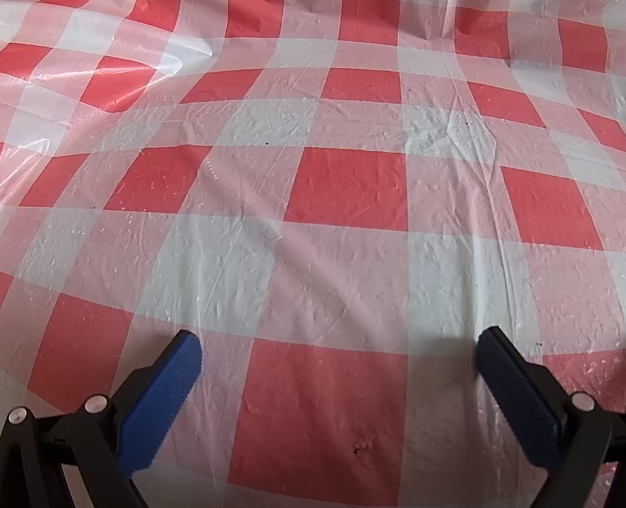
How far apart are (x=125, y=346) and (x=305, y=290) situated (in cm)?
8.1

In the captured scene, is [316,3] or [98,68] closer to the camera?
[98,68]

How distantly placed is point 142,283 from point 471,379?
14.2 centimetres

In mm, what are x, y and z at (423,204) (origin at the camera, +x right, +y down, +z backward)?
(53, -24, -152)

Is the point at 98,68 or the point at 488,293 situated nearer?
the point at 488,293

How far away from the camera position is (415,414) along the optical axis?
0.328 feet

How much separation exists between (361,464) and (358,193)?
0.390 ft

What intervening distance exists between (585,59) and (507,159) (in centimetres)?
20.8

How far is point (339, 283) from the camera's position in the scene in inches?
5.17

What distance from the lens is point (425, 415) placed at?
9.9 centimetres

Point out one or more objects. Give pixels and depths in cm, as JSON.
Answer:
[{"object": "wrinkled red-and-white checked plastic cloth", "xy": [341, 187], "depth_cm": 16.1}]

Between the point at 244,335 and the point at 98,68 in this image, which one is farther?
the point at 98,68

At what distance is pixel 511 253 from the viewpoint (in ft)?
0.436

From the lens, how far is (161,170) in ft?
0.595

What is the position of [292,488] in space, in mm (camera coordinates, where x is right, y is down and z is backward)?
(-9, 77, -89)

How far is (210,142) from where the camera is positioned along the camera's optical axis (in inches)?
7.59

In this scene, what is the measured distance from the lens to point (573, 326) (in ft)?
0.357

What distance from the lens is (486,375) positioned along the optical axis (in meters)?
0.097
